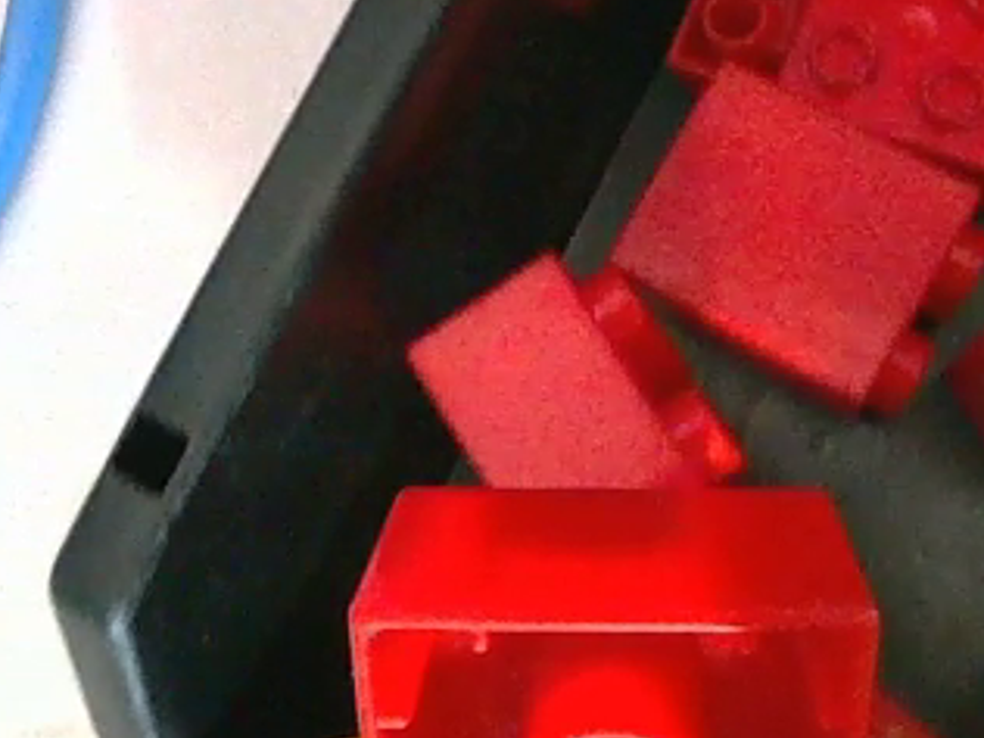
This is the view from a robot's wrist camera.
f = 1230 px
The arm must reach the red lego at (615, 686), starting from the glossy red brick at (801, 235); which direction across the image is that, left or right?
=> left
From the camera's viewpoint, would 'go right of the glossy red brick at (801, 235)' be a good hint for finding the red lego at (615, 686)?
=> no
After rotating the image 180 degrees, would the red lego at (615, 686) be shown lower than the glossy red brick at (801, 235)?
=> no
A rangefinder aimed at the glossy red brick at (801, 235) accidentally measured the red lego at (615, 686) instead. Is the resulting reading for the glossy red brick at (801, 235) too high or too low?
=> too low
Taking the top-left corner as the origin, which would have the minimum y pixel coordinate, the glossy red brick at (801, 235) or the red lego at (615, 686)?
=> the glossy red brick
